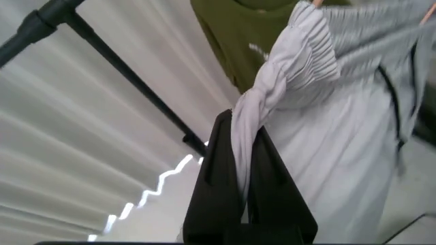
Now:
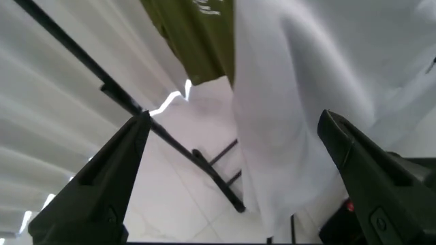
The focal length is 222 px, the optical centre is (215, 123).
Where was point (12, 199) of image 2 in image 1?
[102, 204]
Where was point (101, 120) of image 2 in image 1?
[172, 144]
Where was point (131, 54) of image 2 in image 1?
[202, 88]
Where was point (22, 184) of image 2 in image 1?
[109, 193]
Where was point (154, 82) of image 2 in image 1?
[220, 111]
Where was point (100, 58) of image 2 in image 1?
[176, 93]
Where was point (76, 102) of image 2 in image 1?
[155, 129]
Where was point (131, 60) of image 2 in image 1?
[202, 93]
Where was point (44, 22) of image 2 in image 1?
[149, 99]
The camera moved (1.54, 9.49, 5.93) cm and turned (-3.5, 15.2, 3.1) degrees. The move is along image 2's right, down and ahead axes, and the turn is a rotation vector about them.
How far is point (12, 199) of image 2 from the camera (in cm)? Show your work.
Match in image 1: (102, 204)
Lens distortion: small
Corrected for the turn = (102, 204) rotated by (3.5, -15.2, -3.1) degrees = (24, 212)
Shift in y = 212 - 199 = 13 px
Pixels from centre = 212 - 123 = 89 px
Depth = (focal length * move down - pixels from centre * move ahead) / shift = (222 * 9.49 - 89 * 5.93) / 13 = (2106.78 - 527.77) / 13 = 1579.01 / 13 = 121.5 cm
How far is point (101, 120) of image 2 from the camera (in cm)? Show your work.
Match in image 1: (172, 144)
Lens distortion: small
Corrected for the turn = (172, 144) rotated by (3.5, -15.2, -3.1) degrees = (107, 136)
Shift in y = 136 - 120 = 16 px
Pixels from centre = 136 - 123 = 13 px
Depth = (focal length * move down - pixels from centre * move ahead) / shift = (222 * 9.49 - 13 * 5.93) / 16 = (2106.78 - 77.09) / 16 = 2029.69 / 16 = 126.9 cm
